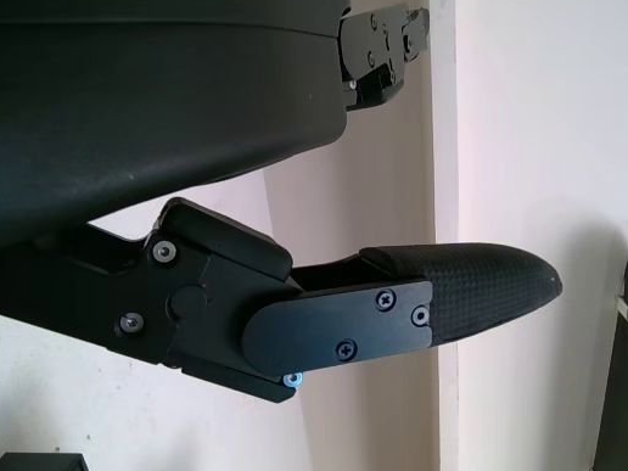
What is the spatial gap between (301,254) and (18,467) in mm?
374

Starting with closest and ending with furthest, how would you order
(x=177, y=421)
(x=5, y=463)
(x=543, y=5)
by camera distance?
1. (x=5, y=463)
2. (x=177, y=421)
3. (x=543, y=5)

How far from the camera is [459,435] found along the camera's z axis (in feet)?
1.93

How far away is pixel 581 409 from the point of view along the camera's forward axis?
571mm

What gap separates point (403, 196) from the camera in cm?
49.5

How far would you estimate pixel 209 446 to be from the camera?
1.136 ft

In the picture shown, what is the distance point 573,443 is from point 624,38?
0.46 meters

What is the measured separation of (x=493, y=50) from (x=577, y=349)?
0.34m

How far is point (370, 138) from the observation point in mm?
480

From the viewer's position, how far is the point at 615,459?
541 millimetres

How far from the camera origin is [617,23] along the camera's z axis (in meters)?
0.44

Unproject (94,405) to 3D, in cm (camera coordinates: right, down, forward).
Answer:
(-10.4, 8.1, 22.3)

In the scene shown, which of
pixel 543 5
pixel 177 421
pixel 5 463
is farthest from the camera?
pixel 543 5

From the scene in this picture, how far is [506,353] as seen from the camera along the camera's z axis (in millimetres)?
550

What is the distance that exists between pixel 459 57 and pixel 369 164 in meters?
0.13

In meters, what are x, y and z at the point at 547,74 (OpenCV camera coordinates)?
(0.221, -0.152, 0.455)

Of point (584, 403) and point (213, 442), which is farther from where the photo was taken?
point (584, 403)

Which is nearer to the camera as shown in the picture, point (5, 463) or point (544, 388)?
point (5, 463)

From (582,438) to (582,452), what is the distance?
0.02 meters

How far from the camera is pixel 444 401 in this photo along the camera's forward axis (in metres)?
0.54

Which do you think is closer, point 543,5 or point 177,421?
point 177,421

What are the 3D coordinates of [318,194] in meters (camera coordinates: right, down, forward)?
(0.004, -0.043, 0.501)
